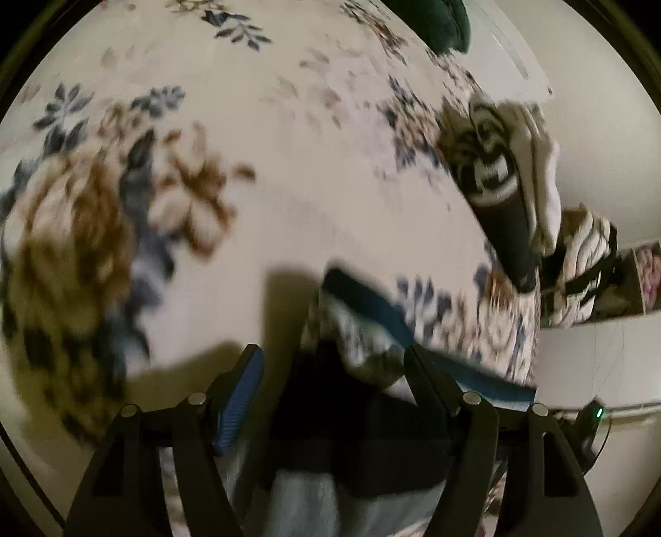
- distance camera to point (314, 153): 18 cm
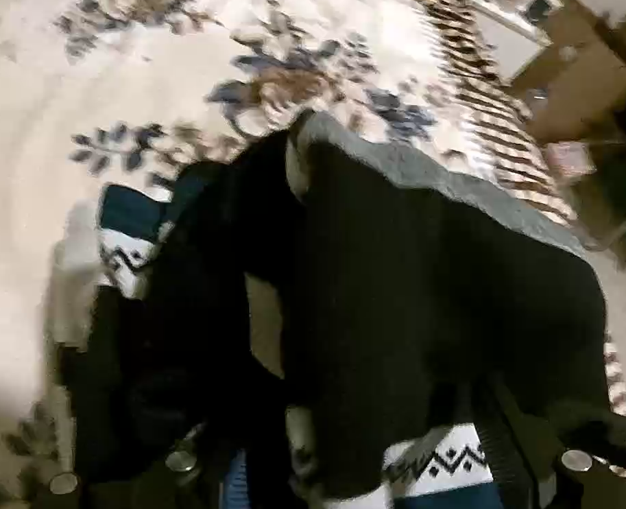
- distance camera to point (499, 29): 108 cm
